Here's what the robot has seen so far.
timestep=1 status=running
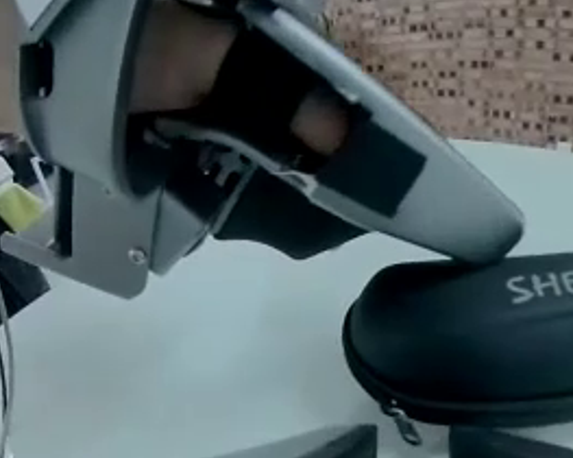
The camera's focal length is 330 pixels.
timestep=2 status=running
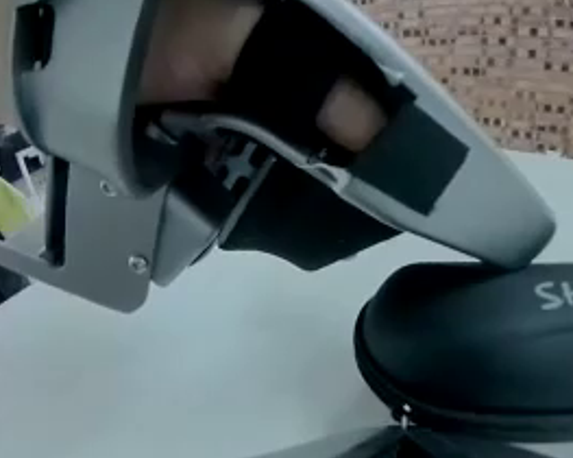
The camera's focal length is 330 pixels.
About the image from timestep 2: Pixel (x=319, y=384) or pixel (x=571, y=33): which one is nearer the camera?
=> pixel (x=319, y=384)
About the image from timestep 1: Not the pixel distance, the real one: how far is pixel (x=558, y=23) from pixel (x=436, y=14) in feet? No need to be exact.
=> 2
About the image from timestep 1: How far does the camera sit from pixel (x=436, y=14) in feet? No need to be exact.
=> 5
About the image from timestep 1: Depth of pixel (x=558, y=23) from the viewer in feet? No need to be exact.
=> 4
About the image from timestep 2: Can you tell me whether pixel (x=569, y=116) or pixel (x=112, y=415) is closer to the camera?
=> pixel (x=112, y=415)
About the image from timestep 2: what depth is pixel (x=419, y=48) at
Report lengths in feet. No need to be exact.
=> 6
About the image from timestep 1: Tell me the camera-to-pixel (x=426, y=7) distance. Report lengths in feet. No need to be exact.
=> 6
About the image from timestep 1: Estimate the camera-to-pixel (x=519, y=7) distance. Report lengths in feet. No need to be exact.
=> 4
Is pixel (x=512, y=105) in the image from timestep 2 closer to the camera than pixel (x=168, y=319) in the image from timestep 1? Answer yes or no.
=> no
